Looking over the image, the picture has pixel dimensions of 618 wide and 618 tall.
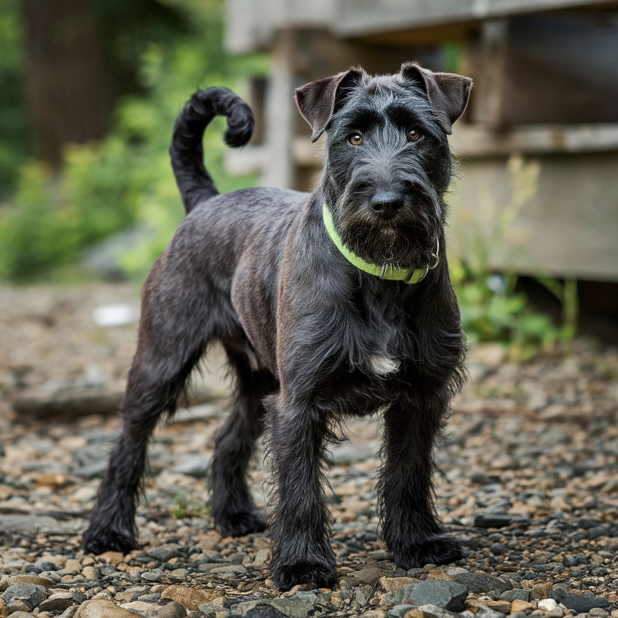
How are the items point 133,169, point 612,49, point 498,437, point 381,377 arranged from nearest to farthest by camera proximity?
point 381,377 < point 498,437 < point 612,49 < point 133,169

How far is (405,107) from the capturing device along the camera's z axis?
3.05 metres

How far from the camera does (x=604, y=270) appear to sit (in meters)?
6.22

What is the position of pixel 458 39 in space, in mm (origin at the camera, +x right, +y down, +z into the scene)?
(1318, -2369, 7246)

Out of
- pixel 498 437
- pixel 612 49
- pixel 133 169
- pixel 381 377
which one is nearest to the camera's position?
pixel 381 377

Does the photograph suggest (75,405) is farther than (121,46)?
No

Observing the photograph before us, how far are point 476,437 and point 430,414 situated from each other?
6.42 ft

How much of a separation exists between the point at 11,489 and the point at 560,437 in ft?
10.7

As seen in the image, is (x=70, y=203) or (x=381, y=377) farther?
(x=70, y=203)

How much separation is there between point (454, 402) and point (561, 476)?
1.48m

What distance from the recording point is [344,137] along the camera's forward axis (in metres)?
3.10

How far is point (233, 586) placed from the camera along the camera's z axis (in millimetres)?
3252

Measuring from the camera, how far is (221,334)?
158 inches

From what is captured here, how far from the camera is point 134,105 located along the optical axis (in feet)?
43.3

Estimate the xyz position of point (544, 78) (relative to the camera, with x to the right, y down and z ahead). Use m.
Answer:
(1.77, -1.74, 6.22)

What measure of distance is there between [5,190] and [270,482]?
2120 cm

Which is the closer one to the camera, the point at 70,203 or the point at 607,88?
the point at 607,88

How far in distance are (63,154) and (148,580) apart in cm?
1493

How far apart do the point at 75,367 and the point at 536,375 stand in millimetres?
4034

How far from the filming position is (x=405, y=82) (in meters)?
3.22

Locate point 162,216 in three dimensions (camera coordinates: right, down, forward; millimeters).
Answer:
(-1730, -1095, 9742)

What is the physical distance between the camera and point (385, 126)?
3.05 m

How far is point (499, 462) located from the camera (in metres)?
4.81
